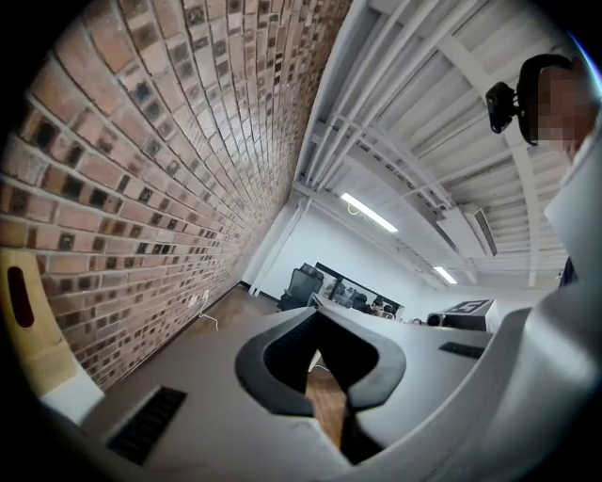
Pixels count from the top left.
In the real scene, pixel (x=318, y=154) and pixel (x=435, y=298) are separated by 6.01 m, point to point.
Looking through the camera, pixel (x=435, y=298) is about 3.95 m away.
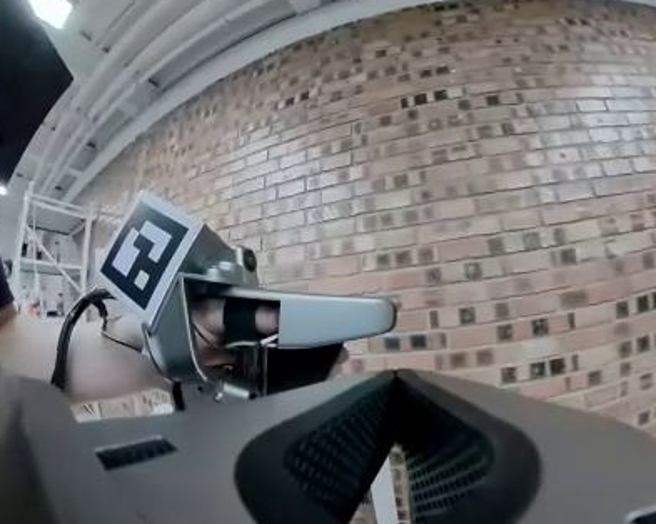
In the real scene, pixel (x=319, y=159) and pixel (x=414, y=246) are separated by 0.46 m, point to point.
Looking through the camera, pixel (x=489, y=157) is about 0.58 m away.
